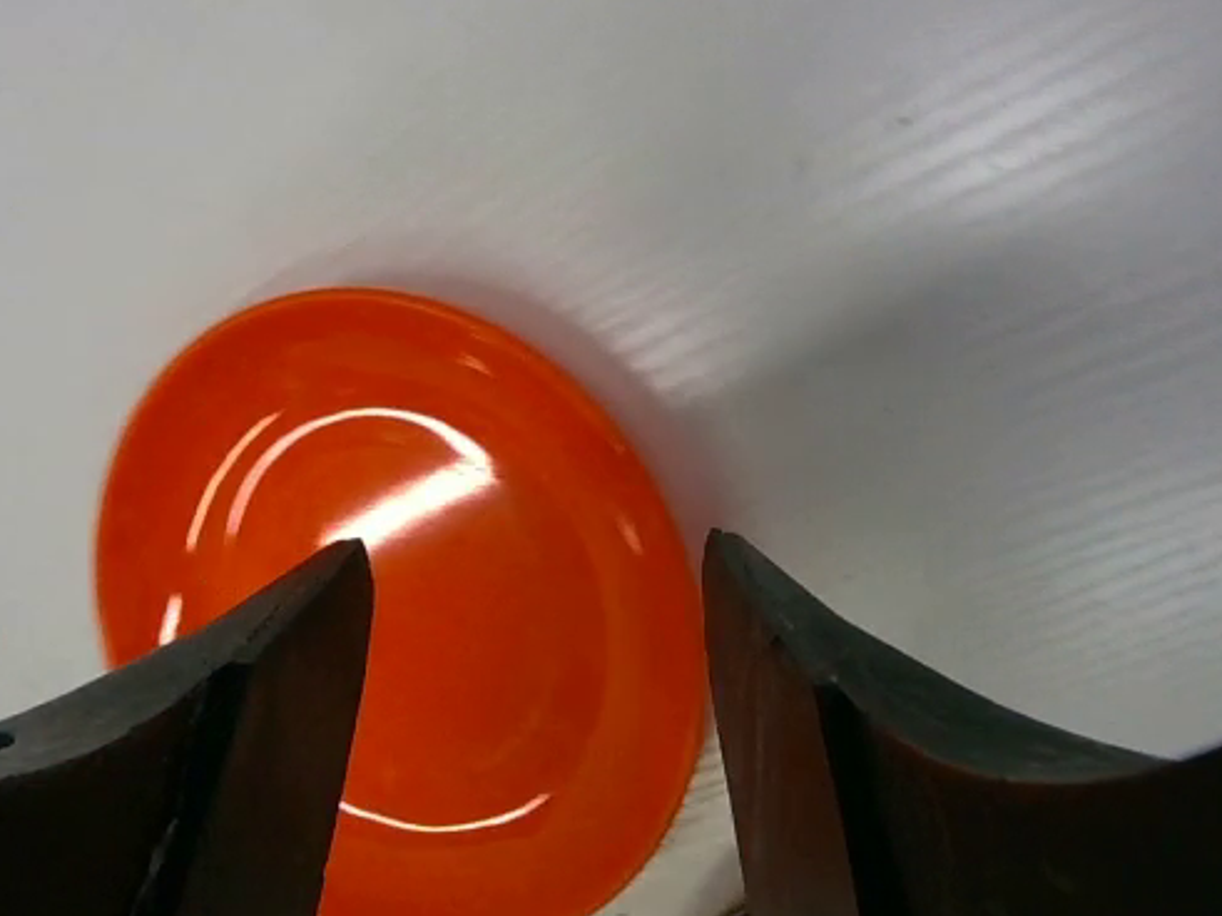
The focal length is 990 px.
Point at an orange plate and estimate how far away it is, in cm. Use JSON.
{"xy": [528, 730], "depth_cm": 21.6}
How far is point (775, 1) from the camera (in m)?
0.182
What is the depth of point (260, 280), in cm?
22.9
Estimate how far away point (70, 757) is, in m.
0.070
